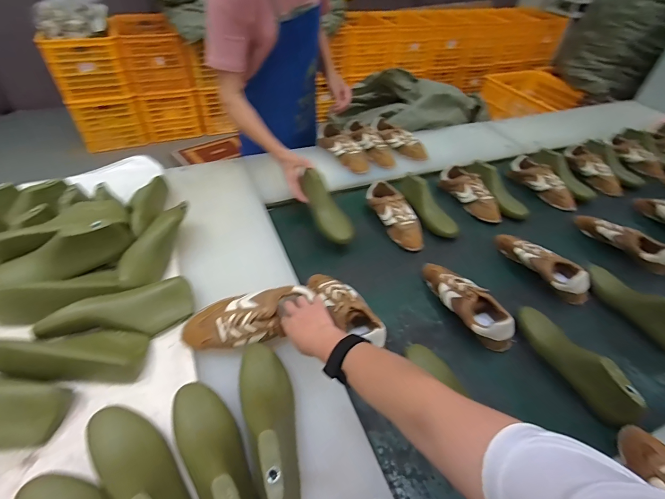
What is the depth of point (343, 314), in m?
0.68
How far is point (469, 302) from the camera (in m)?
0.73
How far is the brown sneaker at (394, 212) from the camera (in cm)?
96.3
